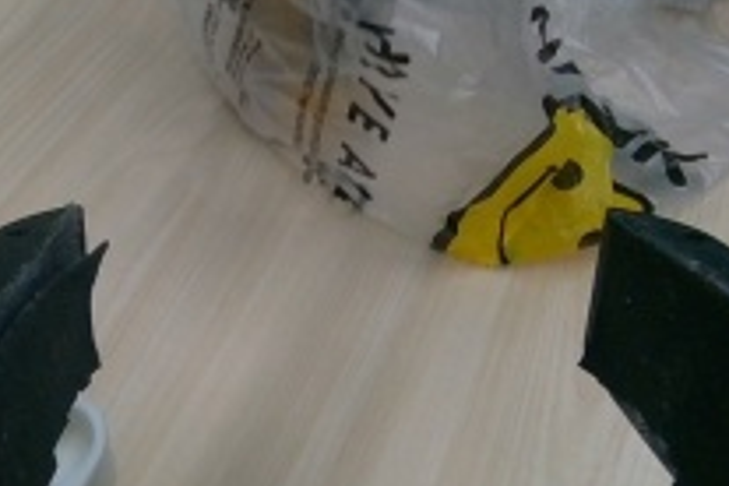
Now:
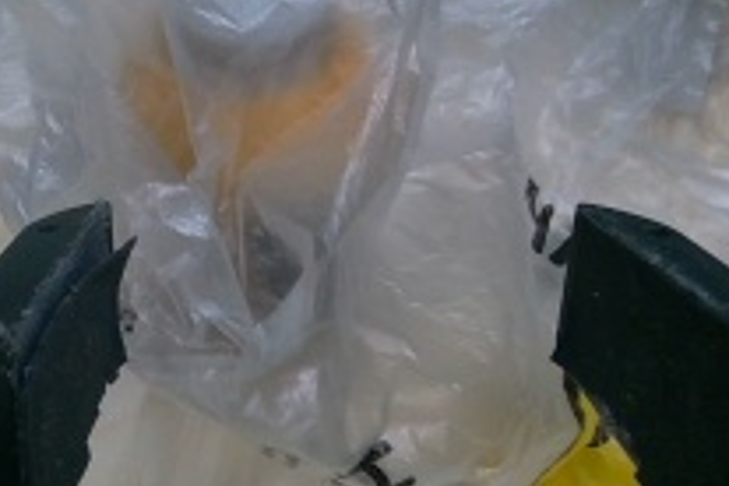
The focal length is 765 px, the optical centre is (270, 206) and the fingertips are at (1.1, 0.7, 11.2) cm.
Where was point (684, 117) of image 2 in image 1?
[691, 15]
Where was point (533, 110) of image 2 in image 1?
out of view
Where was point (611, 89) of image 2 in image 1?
out of view
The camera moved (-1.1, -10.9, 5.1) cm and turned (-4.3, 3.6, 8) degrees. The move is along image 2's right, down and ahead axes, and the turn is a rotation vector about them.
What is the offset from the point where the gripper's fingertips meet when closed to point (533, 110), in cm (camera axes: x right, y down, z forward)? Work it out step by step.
Same point in image 1: out of view, so can't triangulate
Depth by eye ~ 29.2 cm
Right of the camera = (x - centre x) * depth / focal length = (533 - 270) * 29.2 / 765 = 10.0 cm
Down from the camera = (y - centre y) * depth / focal length = (110 - 206) * 29.2 / 765 = -3.7 cm
Offset = (right, down, depth) - fingertips = (10.0, -3.7, 29.2) - (1.1, 0.7, 11.2) = (8.9, -4.4, 18.0) cm
Between the fingers? no
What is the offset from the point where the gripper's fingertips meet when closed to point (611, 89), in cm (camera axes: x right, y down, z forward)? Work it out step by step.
Same point in image 1: out of view, so can't triangulate
Depth by eye ~ 30.4 cm
Right of the camera = (x - centre x) * depth / focal length = (611 - 270) * 30.4 / 765 = 13.6 cm
Down from the camera = (y - centre y) * depth / focal length = (89 - 206) * 30.4 / 765 = -4.6 cm
Offset = (right, down, depth) - fingertips = (13.6, -4.6, 30.4) - (1.1, 0.7, 11.2) = (12.5, -5.3, 19.2) cm
Between the fingers? no
